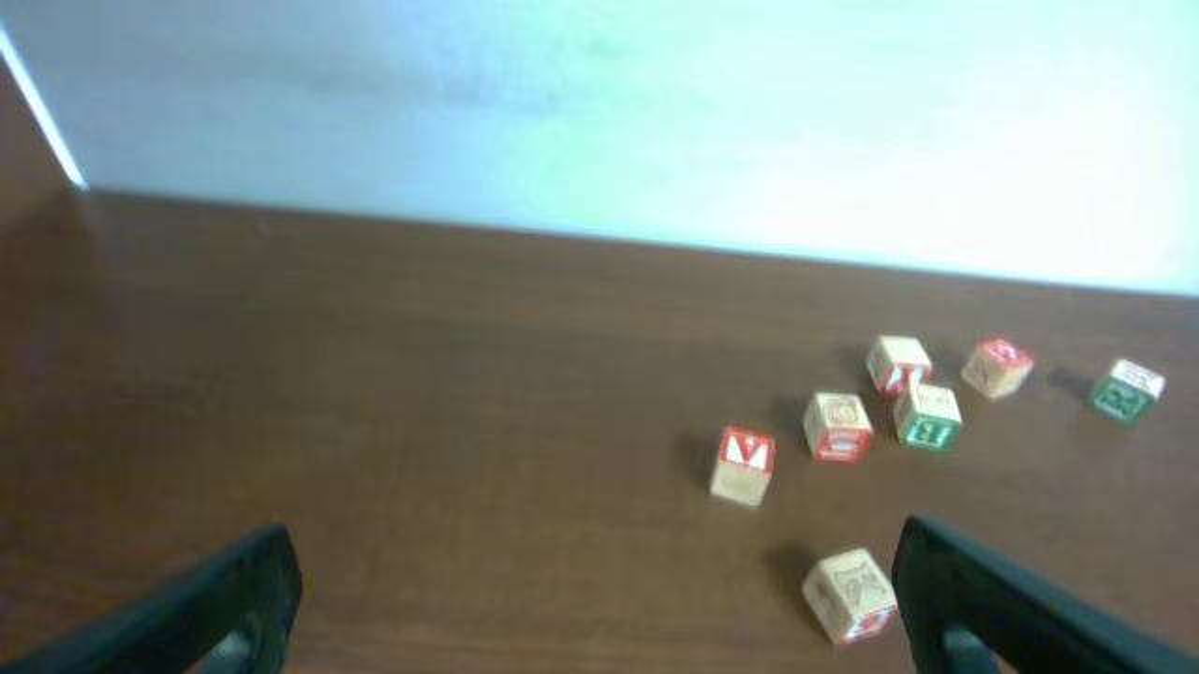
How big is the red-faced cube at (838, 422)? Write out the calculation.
Physical span ≈ 4.4 cm
Opposite edges: (838, 394), (838, 461)
Span in pixels = 461 − 394 = 67 px
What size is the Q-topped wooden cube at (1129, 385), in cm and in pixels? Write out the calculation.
Physical span ≈ 4.2 cm
Opposite edges: (1114, 416), (1140, 366)
Span in pixels = √((1140 − 1114)² + (416 − 366)²) = 56 px
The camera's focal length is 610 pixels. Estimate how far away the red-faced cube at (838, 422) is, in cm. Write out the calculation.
Depth = focal length × physical span / span in pixels = 610 × 4.4 / 67 = 40.1 cm
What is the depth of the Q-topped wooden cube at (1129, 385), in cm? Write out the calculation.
Depth = focal length × physical span / span in pixels = 610 × 4.2 / 56 = 45.8 cm
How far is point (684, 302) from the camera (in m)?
0.53
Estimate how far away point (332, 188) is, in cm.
59.2
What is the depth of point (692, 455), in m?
0.39
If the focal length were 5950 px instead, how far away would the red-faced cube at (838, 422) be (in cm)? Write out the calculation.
Depth = focal length × physical span / span in pixels = 5950 × 4.4 / 67 = 390.7 cm
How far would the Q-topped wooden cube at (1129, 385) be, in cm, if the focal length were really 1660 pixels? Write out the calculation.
Depth = focal length × physical span / span in pixels = 1660 × 4.2 / 56 = 124.5 cm
